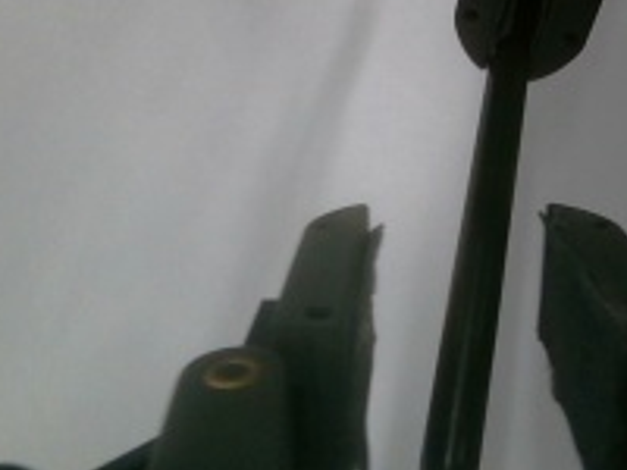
Input: How far is the spot at (540, 67) to the slim black pen @ (478, 299) (mm)? Number only.
Output: 50
Input: The slim black pen @ (478, 299) vs the spot at (48, 120): is the first one nearer the camera? True or false?
Output: true
Input: what is distance between the spot at (48, 120) and the spot at (330, 430)
In mm, please. Number only.
Output: 148
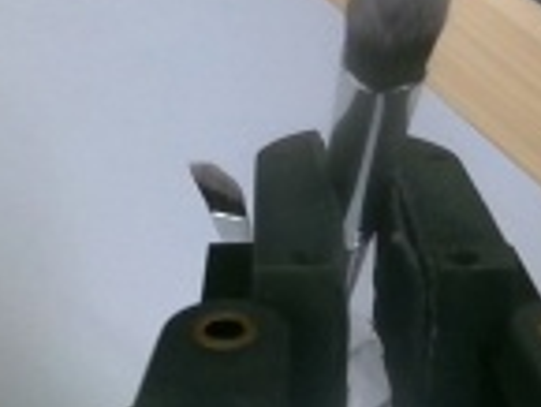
Input: How far is the spot at (124, 24) to the spot at (520, 181) (mm)? Number only.
Output: 208
Input: The spot at (449, 352) vs the spot at (136, 356): is the first one nearer the camera? True or false?
Output: true
Input: what is distance between the spot at (180, 237) and the spot at (46, 386)
In mm, please. Number only.
Output: 79
